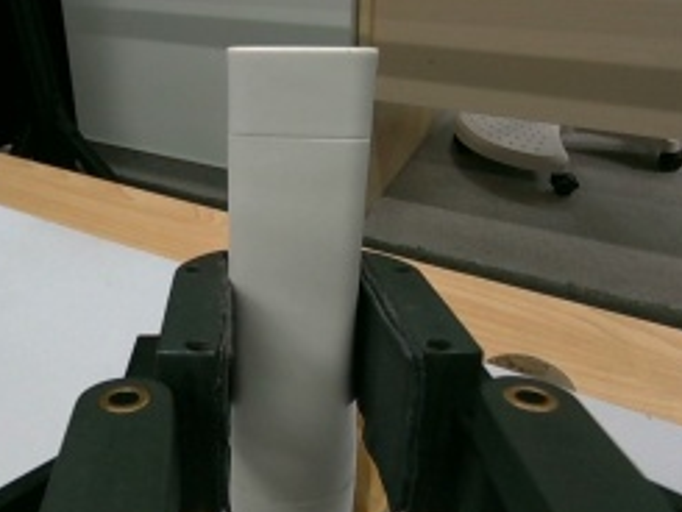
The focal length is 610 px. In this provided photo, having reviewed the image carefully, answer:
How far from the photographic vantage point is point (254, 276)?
0.09 m

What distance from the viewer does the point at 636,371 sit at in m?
0.35

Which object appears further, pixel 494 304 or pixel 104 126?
pixel 104 126

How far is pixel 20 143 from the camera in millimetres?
1406

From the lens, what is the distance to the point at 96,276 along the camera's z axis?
0.38 meters

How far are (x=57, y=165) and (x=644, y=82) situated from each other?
129.1 centimetres

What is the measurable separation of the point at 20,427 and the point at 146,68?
4.773ft

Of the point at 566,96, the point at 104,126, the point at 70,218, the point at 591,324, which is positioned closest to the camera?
the point at 591,324

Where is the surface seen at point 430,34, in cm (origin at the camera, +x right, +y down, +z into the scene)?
(17.8, -45.5, 129.4)

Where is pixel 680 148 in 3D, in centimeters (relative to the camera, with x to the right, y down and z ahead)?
(90.9, -29.1, 181.3)

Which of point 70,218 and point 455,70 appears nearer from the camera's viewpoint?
point 70,218

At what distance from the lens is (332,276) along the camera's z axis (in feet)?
0.28

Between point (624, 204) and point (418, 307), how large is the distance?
1.78m

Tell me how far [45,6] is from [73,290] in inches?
51.42

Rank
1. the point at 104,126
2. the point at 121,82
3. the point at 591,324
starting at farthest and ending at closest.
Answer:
1. the point at 104,126
2. the point at 121,82
3. the point at 591,324

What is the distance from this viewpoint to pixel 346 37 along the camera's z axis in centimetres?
134.1

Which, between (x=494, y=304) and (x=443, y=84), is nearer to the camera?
(x=494, y=304)

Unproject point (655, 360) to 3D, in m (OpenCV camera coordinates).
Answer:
(0.168, 0.057, 0.357)

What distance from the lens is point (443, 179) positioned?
1.81 metres

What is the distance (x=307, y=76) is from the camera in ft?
0.25

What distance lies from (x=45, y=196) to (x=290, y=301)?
489mm

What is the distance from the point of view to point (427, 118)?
1.95 m

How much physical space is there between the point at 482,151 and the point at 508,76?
0.49 meters
